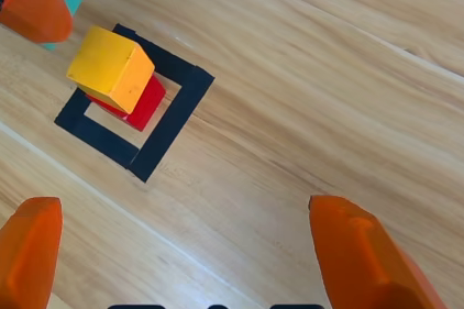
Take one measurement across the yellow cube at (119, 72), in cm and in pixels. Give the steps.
True span: about 5.0 cm
Edges: (78, 51), (145, 85)
Span in the image = sqrt((145 - 78)^2 + (85 - 51)^2) = 75 px
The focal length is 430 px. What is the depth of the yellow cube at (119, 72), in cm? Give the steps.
Distance = focal length * true span / span in the image = 430 * 5.0 / 75 = 28.7 cm
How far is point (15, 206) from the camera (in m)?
0.377
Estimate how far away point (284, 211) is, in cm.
32.3
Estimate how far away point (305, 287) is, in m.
0.313
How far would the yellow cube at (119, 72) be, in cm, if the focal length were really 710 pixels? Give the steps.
Distance = focal length * true span / span in the image = 710 * 5.0 / 75 = 47.3 cm
